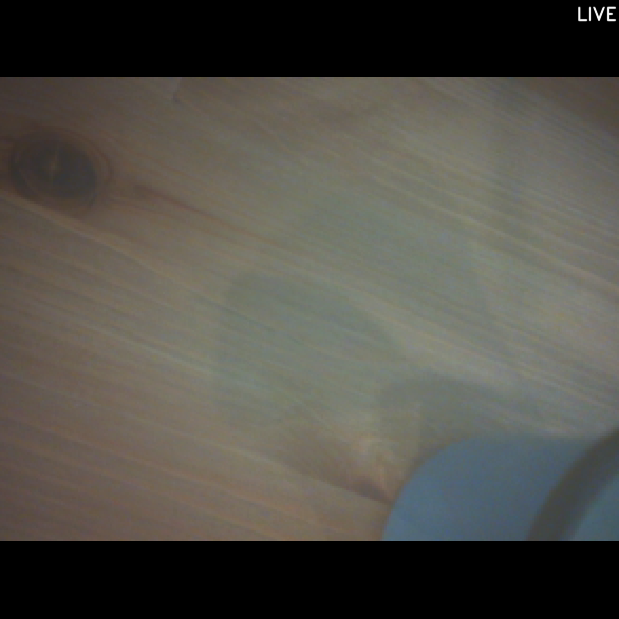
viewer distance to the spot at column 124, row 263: 17.0 centimetres
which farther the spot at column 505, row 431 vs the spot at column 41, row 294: The spot at column 505, row 431
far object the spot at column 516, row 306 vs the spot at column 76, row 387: The spot at column 516, row 306
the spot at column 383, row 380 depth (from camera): 18.4 centimetres
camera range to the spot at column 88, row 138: 17.3 centimetres
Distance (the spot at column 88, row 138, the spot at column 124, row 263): 3.9 centimetres
